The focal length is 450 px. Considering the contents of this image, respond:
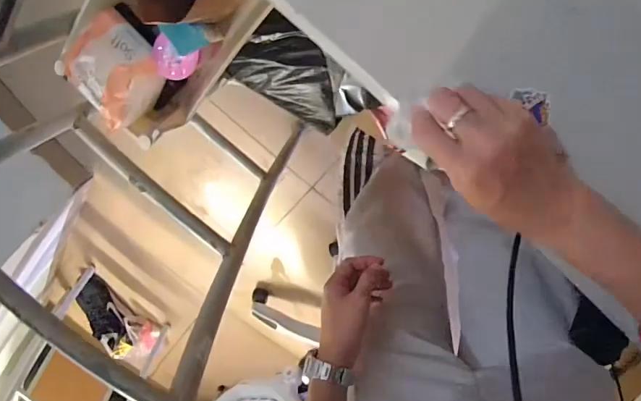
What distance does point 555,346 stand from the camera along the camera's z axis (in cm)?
47.9

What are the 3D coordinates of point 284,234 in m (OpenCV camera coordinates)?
(-0.108, 0.099, 1.332)

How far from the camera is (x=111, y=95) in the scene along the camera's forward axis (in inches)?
19.36

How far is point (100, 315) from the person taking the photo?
5.160 ft

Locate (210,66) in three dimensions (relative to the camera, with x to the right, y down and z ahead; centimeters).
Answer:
(-15.8, -17.8, 57.9)

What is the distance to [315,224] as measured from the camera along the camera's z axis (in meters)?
1.298

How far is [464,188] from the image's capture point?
11.17 inches

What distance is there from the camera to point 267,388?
1011 millimetres

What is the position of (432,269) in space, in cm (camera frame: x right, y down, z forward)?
(18.0, 11.2, 70.3)

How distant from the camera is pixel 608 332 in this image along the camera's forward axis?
453 millimetres

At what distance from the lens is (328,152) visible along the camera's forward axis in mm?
1174

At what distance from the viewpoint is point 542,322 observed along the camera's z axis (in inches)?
19.85
